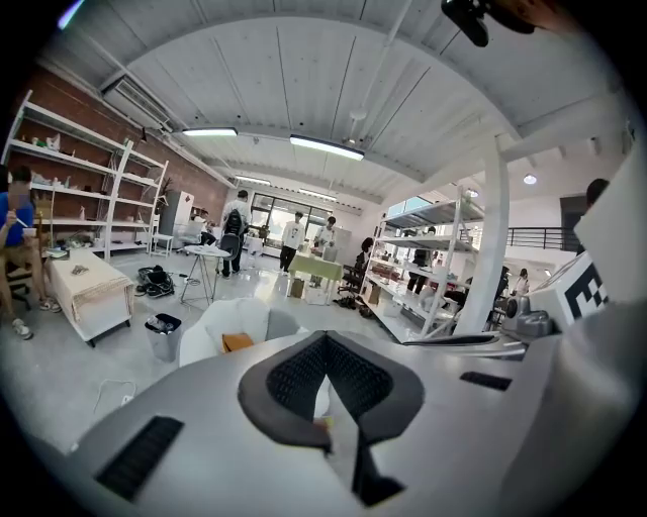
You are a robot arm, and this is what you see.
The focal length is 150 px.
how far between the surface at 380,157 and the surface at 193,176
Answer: 5.09 m
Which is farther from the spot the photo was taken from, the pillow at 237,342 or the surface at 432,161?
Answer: the surface at 432,161
